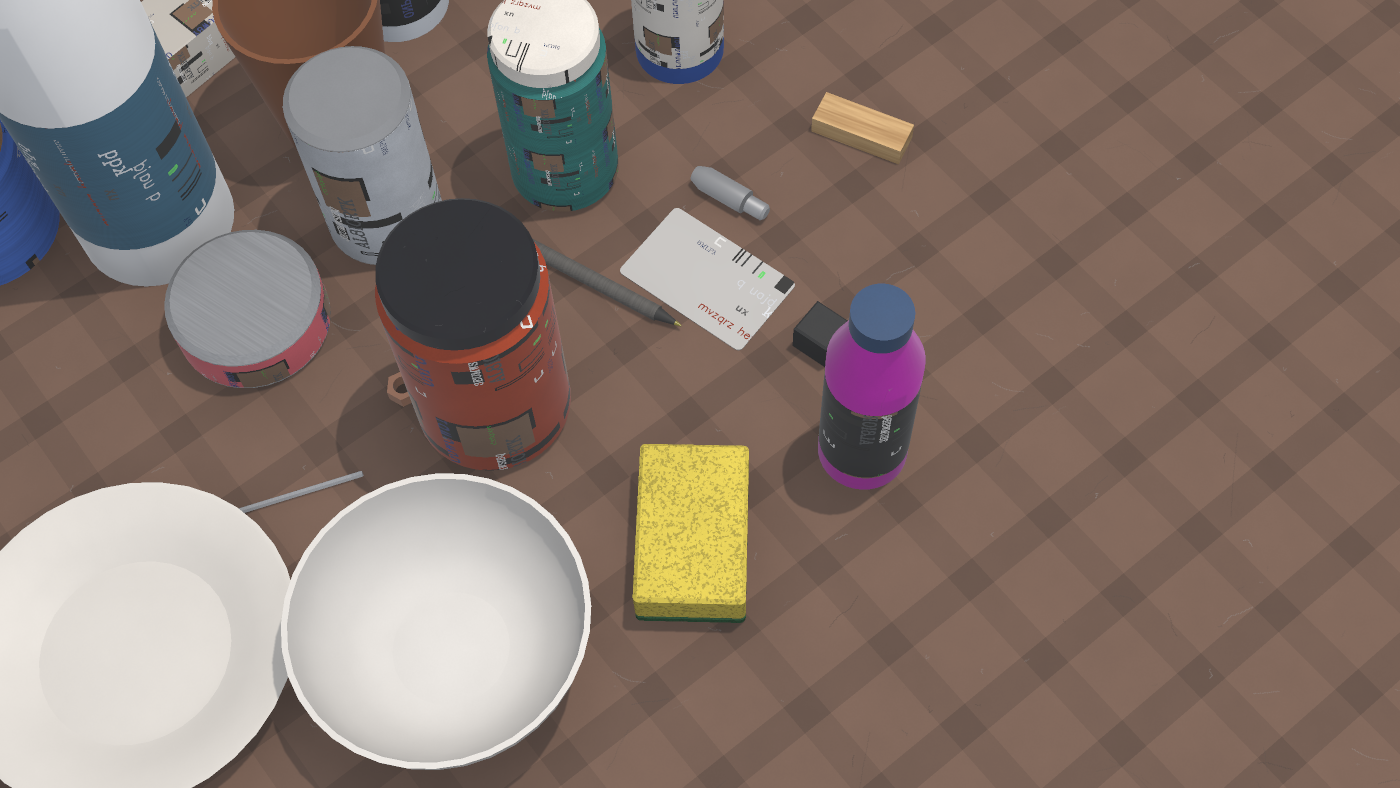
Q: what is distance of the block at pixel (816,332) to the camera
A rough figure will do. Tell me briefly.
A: About 38 in from the camera.
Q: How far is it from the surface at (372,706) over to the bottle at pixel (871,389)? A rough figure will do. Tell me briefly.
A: Approximately 12 in.
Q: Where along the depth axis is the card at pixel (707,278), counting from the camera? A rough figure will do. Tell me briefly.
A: About 39 in from the camera.
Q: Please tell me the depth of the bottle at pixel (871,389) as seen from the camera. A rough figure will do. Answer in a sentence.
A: It's roughly 33 in from the lens.
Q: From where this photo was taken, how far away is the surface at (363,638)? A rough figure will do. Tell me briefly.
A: Somewhere near 36 in.
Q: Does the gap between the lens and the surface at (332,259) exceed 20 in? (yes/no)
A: yes
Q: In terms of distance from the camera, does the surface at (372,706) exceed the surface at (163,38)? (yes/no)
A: no
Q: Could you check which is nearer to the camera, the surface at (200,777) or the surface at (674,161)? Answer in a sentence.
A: The surface at (200,777) is closer.
